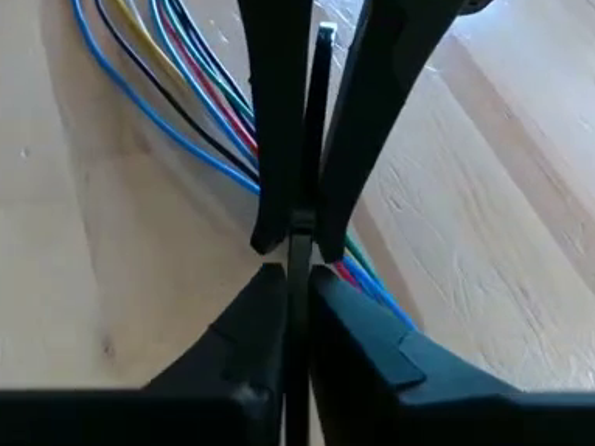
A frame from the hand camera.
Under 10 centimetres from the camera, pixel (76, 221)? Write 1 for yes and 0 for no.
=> 0
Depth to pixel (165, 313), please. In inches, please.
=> 5.6 inches.
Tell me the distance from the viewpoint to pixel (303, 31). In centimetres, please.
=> 9.5 centimetres.
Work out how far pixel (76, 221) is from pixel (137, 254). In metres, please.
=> 0.021 metres.
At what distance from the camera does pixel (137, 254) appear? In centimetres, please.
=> 14.9 centimetres.
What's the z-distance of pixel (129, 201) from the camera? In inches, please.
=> 6.2 inches.
